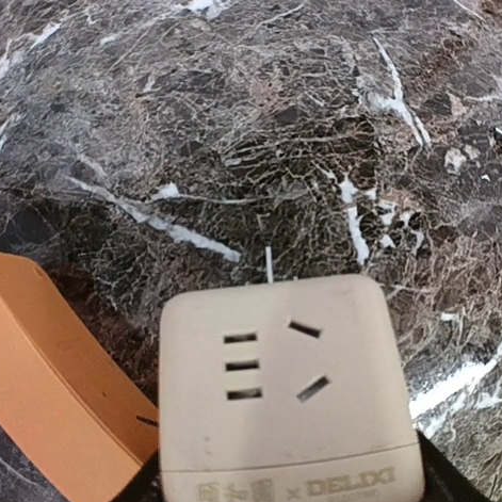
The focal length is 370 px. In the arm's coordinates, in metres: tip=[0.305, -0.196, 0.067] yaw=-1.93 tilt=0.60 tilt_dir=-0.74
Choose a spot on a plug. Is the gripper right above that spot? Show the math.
Plug: at (284, 400)
Going straight down, the gripper lands at: (306, 451)
Error right in the picture ≈ -0.010 m
Error up in the picture ≈ 0.022 m
Picture right, in the arm's axes = (cos(yaw), sin(yaw)) = (cos(-1.93), sin(-1.93)) = (-0.352, -0.936)
Picture up, in the arm's axes = (-sin(yaw), cos(yaw)) = (0.936, -0.352)
Move = error right × picture right + error up × picture up = -0.010 × (-0.352, -0.936) + 0.022 × (0.936, -0.352) = (0.024, 0.002) m
Target = tip + move = (0.305, -0.196) + (0.024, 0.002) = (0.329, -0.194) m
Length of the move = √(0.024² + 0.002²) = 0.024 m
Lined up (within 0.02 m)? 0.024 ≥ 0.02, so no
